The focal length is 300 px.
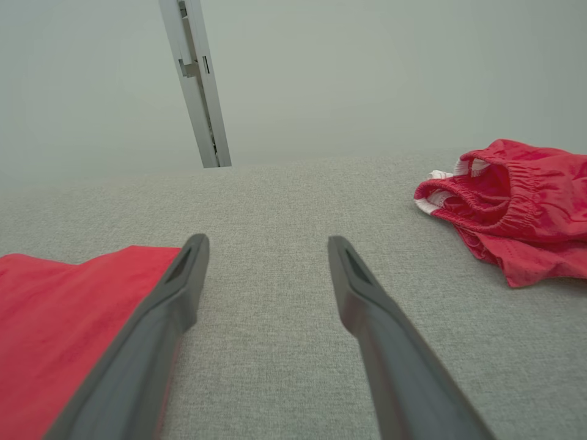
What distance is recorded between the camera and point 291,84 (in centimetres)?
67.7

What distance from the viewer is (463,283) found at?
0.772 feet

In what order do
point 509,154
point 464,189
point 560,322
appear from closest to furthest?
point 560,322
point 464,189
point 509,154

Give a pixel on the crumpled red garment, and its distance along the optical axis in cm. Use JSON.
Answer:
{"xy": [544, 208], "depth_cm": 22.8}

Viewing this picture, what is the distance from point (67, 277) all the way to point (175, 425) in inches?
5.63

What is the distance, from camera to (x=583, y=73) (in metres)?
0.693

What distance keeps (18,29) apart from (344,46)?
70.9 cm

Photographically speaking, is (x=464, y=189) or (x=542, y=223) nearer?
(x=542, y=223)

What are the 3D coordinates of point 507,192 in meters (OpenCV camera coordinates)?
(0.187, -0.025, 0.285)

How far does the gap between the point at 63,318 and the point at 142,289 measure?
5.7 centimetres

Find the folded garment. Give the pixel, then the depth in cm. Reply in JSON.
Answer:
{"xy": [19, 330], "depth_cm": 17.9}

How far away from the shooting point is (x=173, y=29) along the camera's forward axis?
60.2 cm

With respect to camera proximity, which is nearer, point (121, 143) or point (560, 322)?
point (560, 322)

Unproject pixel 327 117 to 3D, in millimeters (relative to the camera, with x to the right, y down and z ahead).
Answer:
(78, -240, 721)

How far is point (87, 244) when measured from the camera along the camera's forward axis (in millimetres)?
297

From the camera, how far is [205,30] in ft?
1.998

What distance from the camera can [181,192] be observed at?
1.250 ft

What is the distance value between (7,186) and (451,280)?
1076mm

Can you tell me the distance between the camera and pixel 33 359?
0.534 feet
